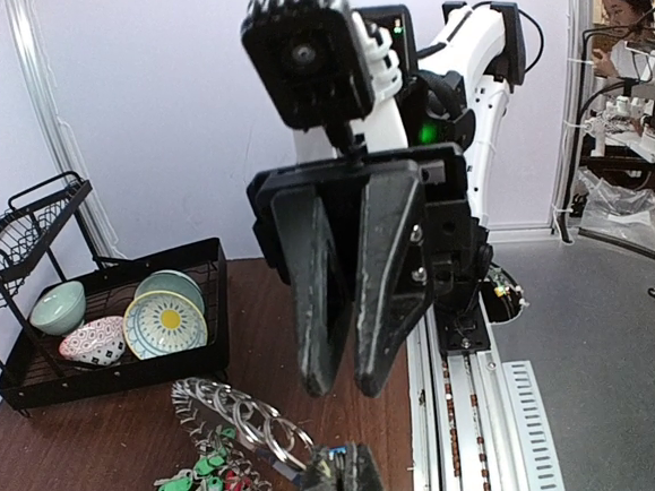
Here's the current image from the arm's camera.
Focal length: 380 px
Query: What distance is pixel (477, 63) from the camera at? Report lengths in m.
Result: Roughly 0.324 m.
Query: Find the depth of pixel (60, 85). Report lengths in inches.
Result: Roughly 24.7 in.
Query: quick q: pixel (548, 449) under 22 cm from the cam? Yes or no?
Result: No.
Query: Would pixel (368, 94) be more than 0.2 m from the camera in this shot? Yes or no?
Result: No.
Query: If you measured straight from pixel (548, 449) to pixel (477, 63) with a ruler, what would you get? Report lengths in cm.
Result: Roughly 41.0 cm.
